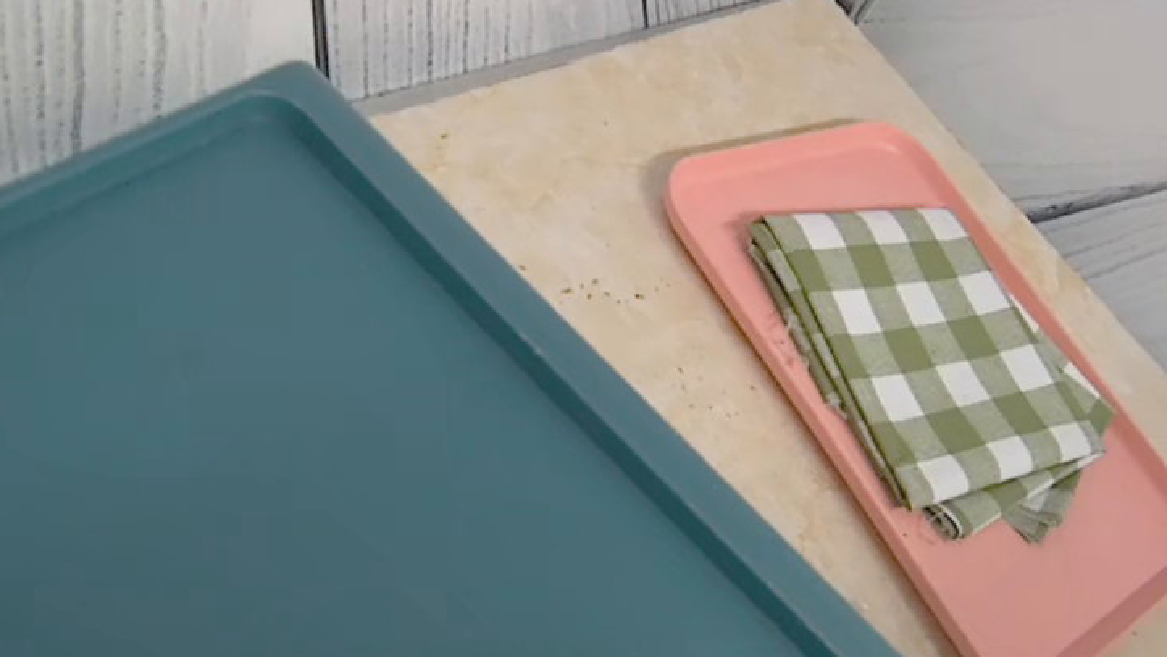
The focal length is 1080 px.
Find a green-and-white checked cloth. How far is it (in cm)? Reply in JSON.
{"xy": [975, 415], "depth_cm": 54.9}
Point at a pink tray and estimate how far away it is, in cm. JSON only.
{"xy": [1028, 610], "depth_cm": 51.4}
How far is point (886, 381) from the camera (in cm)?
53.5
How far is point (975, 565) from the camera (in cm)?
51.4
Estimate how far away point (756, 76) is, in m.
0.642
